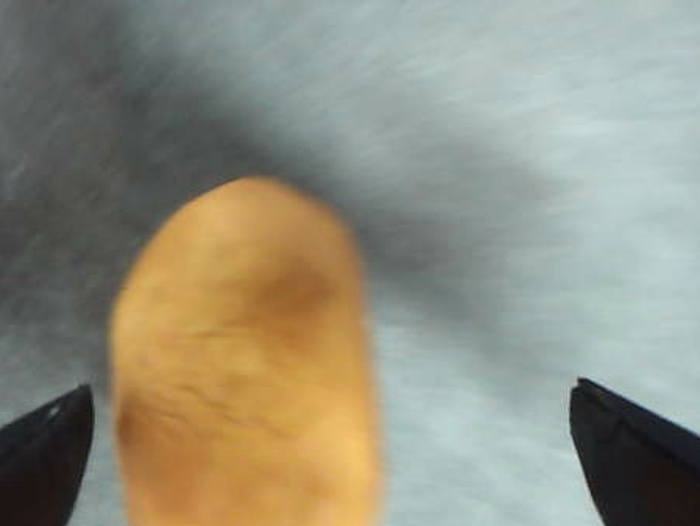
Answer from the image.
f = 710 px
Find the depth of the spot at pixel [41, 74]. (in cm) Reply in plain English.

Maybe 18.7 cm.

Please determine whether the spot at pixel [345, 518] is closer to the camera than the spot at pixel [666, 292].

yes

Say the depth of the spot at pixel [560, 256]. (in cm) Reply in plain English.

About 18.4 cm from the camera.

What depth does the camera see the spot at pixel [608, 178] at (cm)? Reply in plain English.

Looks like 18.4 cm.

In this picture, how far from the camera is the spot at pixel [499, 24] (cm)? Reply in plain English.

Somewhere near 18.5 cm.

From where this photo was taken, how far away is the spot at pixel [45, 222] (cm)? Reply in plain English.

Approximately 18.7 cm.

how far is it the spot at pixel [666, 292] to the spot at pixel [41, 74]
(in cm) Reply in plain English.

That's roughly 17.3 cm.

